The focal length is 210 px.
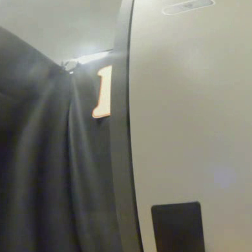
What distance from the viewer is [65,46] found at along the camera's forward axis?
46.52 inches

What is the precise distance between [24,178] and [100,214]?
1.026 feet

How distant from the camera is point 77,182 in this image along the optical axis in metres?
0.791

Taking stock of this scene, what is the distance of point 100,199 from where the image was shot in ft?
2.358

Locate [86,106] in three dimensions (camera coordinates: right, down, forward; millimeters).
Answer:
(-174, -101, 928)

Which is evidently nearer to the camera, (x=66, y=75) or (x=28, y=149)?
(x=28, y=149)

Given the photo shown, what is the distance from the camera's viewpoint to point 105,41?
1.116 metres

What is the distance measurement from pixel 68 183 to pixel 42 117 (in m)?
0.324

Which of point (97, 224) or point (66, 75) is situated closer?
point (97, 224)

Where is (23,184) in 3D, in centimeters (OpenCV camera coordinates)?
(-36.4, 19.6, 64.4)

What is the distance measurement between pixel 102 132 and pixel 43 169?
10.95 inches

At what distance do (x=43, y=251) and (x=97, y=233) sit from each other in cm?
22.6

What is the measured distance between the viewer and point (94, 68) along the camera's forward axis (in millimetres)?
1020

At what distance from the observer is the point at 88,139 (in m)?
0.835

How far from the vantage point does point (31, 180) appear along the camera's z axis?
68.7 cm

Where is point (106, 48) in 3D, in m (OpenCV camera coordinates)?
(-0.131, -0.488, 1.090)

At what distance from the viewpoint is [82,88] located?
3.276 ft

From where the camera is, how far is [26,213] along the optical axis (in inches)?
23.59

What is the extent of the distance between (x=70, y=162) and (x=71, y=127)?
0.576 feet

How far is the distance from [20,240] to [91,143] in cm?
48.0
